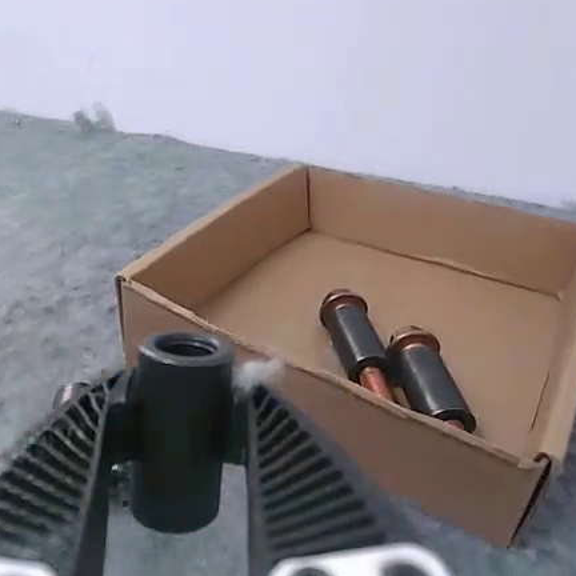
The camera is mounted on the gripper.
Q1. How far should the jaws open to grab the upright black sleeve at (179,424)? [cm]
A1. 1.8 centimetres

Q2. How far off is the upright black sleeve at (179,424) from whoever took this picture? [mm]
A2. 107 millimetres

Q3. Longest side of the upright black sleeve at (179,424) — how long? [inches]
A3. 1.5 inches

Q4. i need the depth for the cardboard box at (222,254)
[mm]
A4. 275 millimetres

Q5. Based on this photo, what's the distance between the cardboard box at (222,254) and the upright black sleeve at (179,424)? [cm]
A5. 17.1 centimetres

